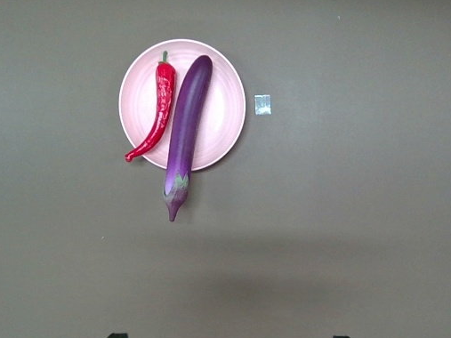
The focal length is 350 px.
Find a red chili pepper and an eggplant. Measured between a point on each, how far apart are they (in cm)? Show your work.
Red chili pepper: pixel (165, 70), depth ≈ 51.9 cm
Eggplant: pixel (194, 87), depth ≈ 50.6 cm
Difference in the image plane ≈ 5.6 cm
Depth difference = 51.9 − 50.6 = 1.3 cm
Straight-line distance = √(difference in the image plane² + depth difference²) = √(5.6² + 1.3²) = 5.7 cm
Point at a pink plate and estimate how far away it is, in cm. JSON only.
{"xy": [221, 121], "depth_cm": 54.1}
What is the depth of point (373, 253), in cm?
56.0
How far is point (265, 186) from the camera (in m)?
0.56
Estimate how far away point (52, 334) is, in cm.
61.6
